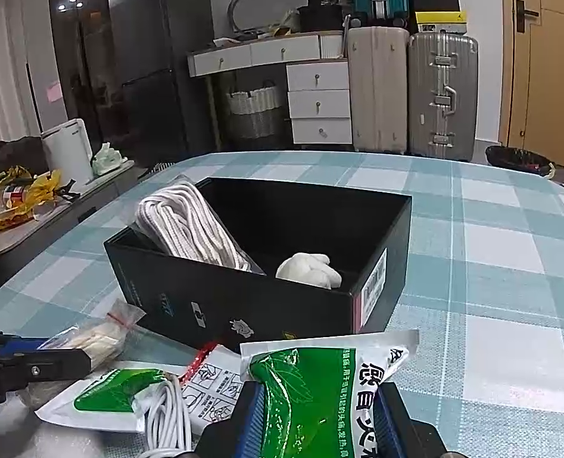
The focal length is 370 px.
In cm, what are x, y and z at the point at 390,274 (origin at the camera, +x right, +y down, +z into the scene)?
(6.5, 2.6, 21.1)

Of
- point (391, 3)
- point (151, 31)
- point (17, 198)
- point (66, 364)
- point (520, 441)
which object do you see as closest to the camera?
point (520, 441)

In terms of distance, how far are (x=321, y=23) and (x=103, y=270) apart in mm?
1861

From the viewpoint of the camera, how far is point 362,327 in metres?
0.17

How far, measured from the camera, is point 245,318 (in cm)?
18.8

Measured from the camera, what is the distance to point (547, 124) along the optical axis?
1796mm

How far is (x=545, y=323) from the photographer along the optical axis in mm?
207

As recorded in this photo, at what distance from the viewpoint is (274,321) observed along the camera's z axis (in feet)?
0.58

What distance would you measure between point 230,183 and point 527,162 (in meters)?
1.23

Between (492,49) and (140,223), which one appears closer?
(140,223)

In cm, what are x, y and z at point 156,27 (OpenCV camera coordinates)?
(-81.2, -132.3, 199.5)

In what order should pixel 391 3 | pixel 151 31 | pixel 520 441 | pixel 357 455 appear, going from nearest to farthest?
pixel 357 455, pixel 520 441, pixel 391 3, pixel 151 31

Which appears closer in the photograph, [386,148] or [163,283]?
[163,283]

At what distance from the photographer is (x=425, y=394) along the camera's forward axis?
6.92 inches

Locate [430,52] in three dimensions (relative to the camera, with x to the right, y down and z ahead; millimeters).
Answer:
(681, -898, 1537)

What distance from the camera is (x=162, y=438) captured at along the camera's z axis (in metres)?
0.14

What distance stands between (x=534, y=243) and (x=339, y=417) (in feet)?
1.03

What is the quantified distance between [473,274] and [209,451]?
260 millimetres

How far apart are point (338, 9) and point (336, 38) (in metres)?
0.18

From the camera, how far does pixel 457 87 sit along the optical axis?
61.31 inches

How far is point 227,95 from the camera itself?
7.025 ft

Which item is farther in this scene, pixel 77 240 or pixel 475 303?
pixel 77 240

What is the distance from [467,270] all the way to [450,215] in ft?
0.35
